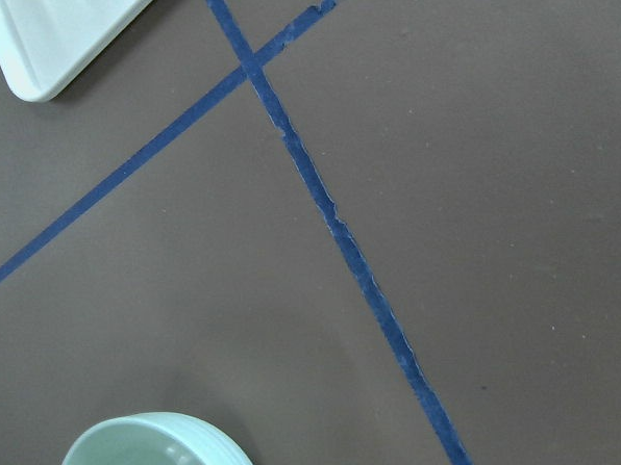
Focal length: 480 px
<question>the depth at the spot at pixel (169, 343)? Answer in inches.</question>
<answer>12.3</answer>
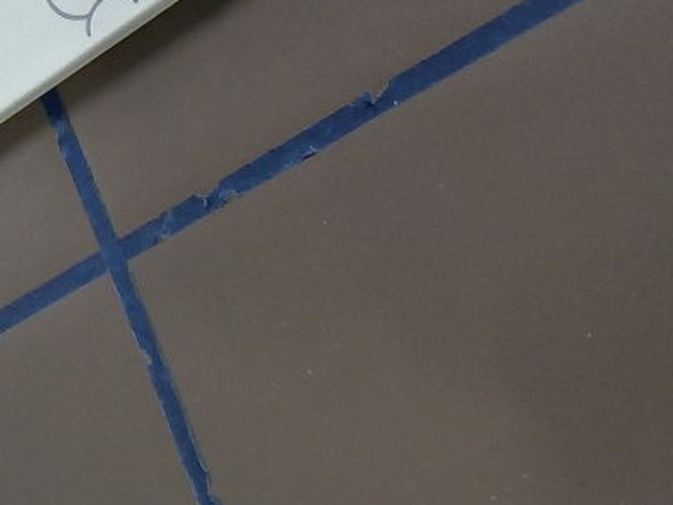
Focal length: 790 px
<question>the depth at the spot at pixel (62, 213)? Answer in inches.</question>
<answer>13.7</answer>
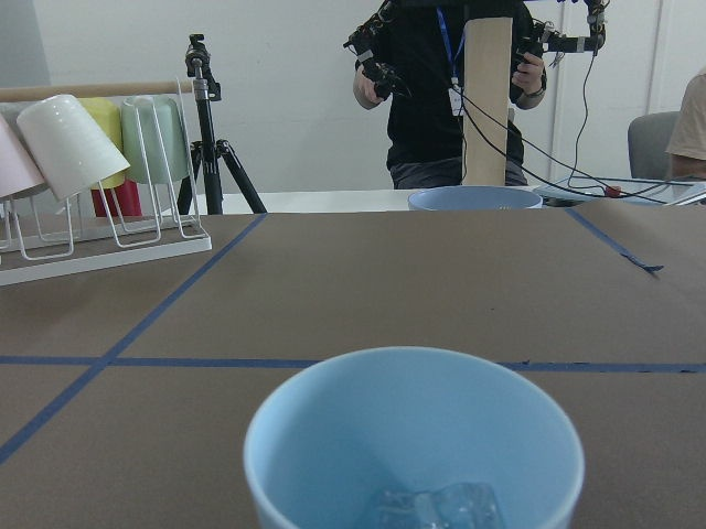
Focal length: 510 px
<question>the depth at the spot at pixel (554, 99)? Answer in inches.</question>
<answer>92.7</answer>
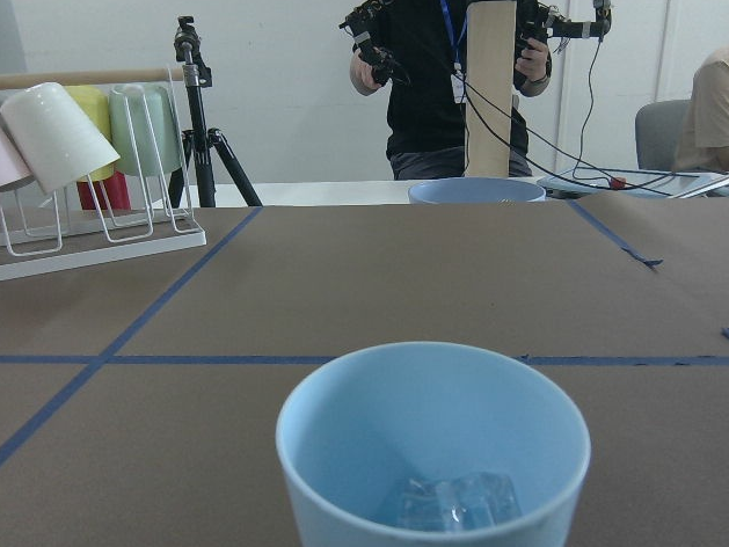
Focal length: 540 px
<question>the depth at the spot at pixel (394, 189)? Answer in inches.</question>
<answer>49.8</answer>
